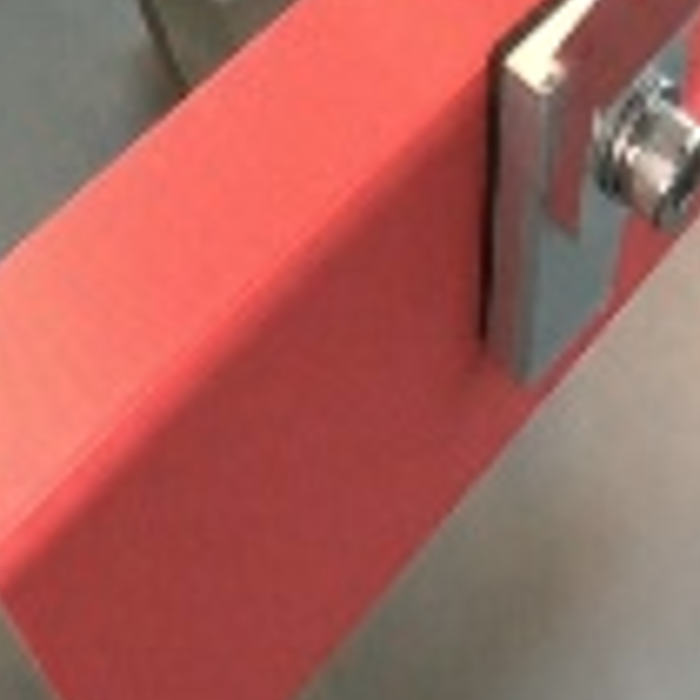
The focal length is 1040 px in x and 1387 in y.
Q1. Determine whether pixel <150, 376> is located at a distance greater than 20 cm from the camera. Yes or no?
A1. no

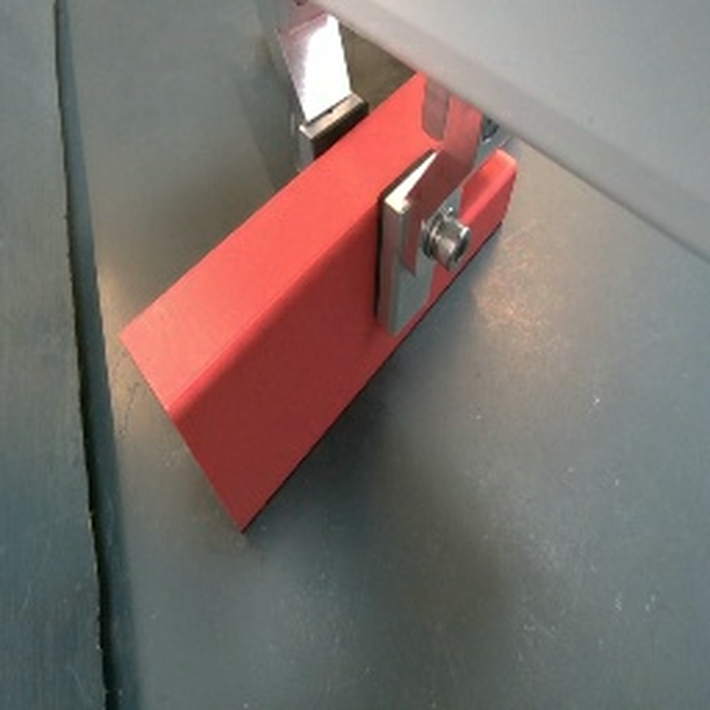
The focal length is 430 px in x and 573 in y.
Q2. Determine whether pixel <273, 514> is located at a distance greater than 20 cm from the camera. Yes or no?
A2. no

